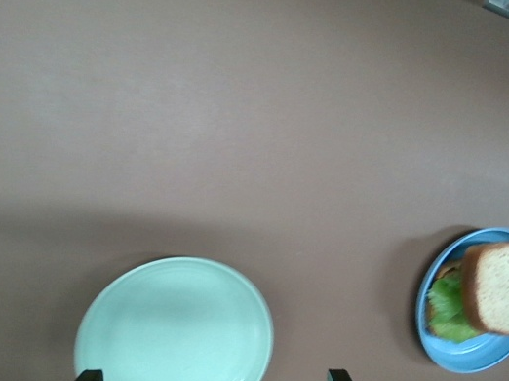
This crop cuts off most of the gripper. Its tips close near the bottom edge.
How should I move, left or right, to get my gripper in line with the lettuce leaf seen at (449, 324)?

right

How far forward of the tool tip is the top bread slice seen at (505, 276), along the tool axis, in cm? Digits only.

26.8

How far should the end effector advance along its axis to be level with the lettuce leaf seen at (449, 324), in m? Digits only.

0.301

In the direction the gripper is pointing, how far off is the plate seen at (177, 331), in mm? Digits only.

241

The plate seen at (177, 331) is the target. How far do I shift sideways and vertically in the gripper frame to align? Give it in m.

0.058 to the left, 0.065 down

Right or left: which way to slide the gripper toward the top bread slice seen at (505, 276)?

right

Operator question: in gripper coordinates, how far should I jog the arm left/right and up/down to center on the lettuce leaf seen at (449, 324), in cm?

27.1 to the right, 7.8 down

